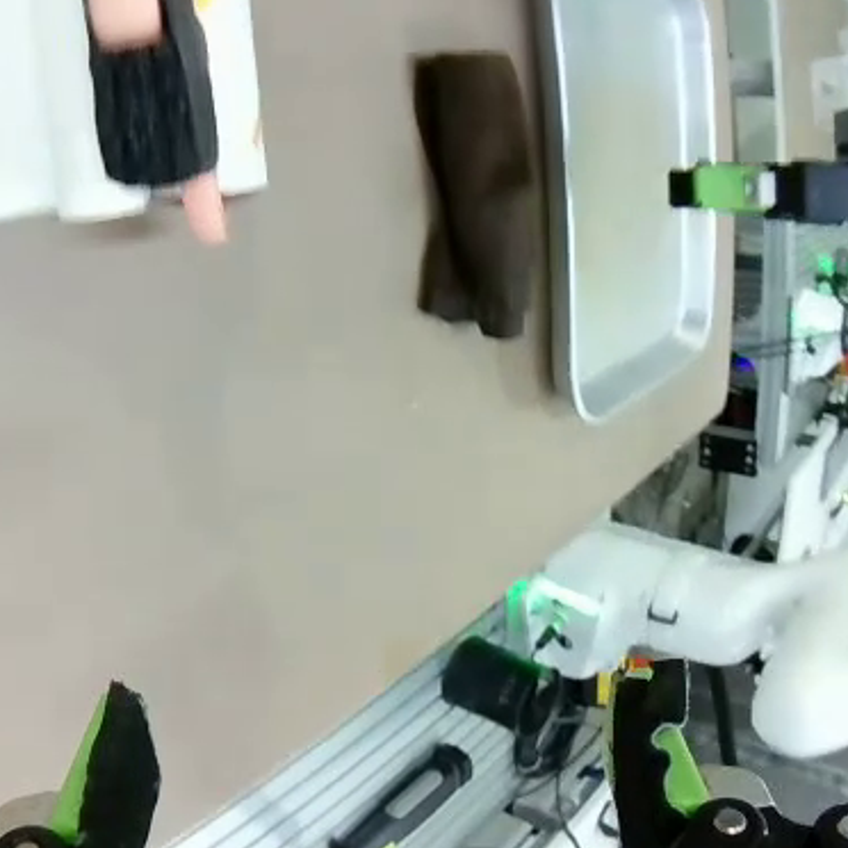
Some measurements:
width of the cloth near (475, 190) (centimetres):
6
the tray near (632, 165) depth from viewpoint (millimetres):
623
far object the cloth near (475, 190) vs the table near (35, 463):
cloth
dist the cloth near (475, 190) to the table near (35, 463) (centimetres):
28
